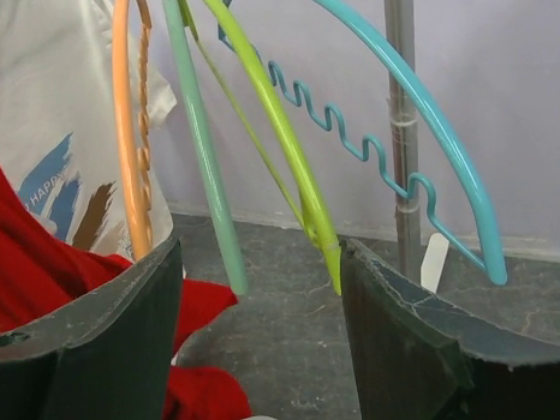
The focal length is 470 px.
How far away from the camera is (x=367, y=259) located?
0.405ft

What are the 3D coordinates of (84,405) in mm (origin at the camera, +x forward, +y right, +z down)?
(67, -28, 28)

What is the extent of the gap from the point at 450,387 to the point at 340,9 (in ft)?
0.95

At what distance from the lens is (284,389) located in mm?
605

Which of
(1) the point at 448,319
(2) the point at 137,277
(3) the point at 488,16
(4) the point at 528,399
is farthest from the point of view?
(3) the point at 488,16

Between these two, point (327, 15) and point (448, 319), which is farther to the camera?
point (327, 15)

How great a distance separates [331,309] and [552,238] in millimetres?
350

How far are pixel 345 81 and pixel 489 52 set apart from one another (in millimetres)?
174

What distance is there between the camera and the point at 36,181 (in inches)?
21.90

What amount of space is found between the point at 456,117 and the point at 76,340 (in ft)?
2.03

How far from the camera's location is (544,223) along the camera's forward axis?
697mm

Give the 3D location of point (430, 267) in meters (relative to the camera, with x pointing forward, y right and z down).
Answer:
(0.702, 0.222, 0.084)

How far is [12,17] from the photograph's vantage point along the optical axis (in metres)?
0.48

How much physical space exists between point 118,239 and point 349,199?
359mm

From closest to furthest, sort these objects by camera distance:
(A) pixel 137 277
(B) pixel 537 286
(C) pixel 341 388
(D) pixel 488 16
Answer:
(A) pixel 137 277, (D) pixel 488 16, (C) pixel 341 388, (B) pixel 537 286

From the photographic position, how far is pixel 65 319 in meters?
0.09

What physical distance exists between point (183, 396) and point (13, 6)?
0.45m

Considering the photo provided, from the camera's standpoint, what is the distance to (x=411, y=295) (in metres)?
0.10

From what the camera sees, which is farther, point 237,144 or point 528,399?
point 237,144

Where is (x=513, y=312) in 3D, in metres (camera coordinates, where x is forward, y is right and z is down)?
(0.648, 0.318, 0.140)

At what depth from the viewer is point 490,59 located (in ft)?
1.82

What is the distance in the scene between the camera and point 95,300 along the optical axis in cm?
9.4

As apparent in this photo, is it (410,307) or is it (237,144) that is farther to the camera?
(237,144)
